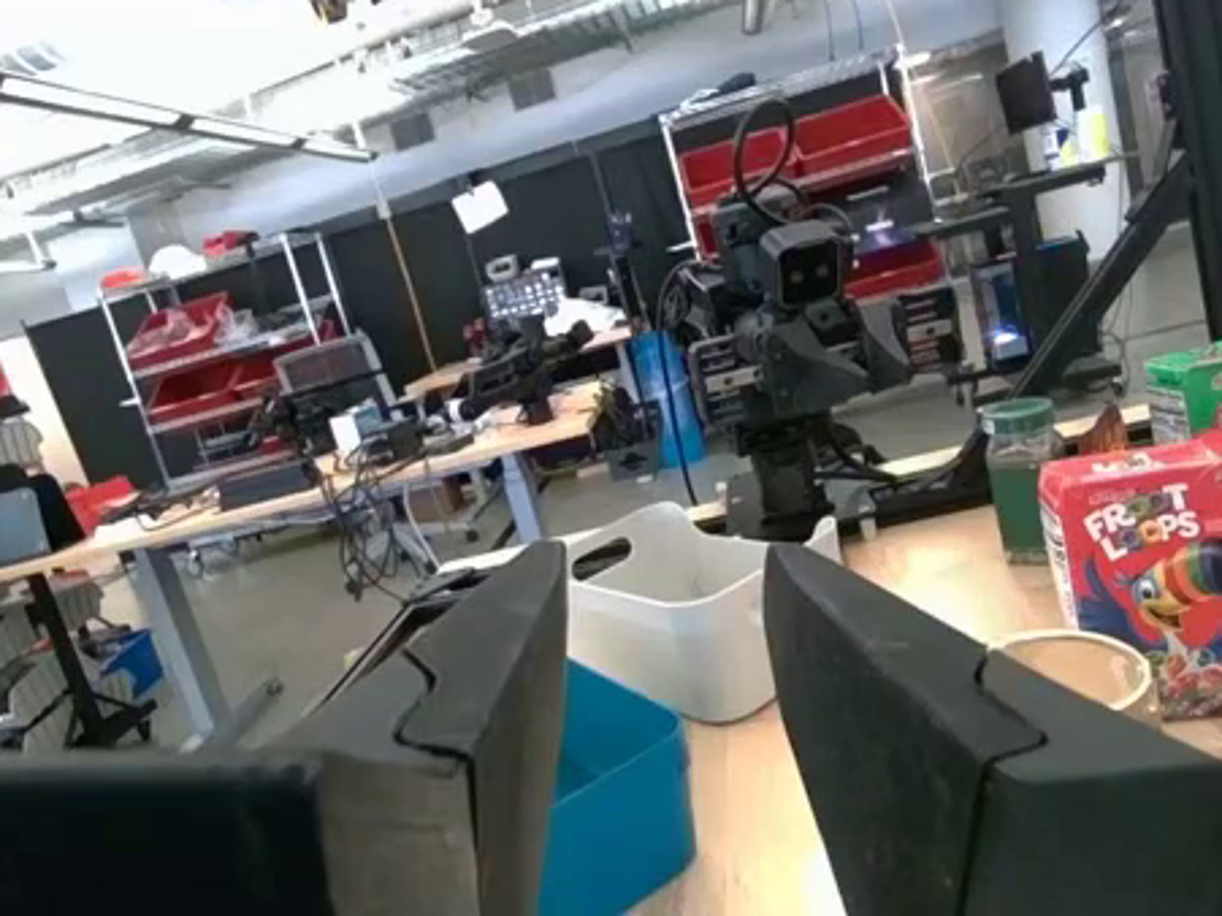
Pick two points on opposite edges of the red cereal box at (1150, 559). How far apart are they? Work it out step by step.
True span ≈ 12.6 cm
Opposite edges: (1138, 451), (1169, 717)
Apparent span = √((1169 − 1138)² + (717 − 451)²) = 268 px
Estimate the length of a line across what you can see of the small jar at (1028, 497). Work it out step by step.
True span ≈ 11.5 cm
Opposite edges: (1018, 399), (1036, 563)
Apparent span = √((1036 − 1018)² + (563 − 399)²) = 165 px
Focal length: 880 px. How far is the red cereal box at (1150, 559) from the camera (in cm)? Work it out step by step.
Distance = focal length × true span / apparent span = 880 × 12.6 / 268 = 41.4 cm
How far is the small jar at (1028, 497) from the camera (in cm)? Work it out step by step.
Distance = focal length × true span / apparent span = 880 × 11.5 / 165 = 61.3 cm
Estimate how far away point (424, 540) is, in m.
3.861
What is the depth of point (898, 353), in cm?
52.9
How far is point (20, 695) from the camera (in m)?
2.627
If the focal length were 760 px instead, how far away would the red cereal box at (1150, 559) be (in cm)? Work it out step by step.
Distance = focal length × true span / apparent span = 760 × 12.6 / 268 = 35.7 cm
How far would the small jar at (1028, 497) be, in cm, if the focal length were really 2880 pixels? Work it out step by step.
Distance = focal length × true span / apparent span = 2880 × 11.5 / 165 = 200.7 cm
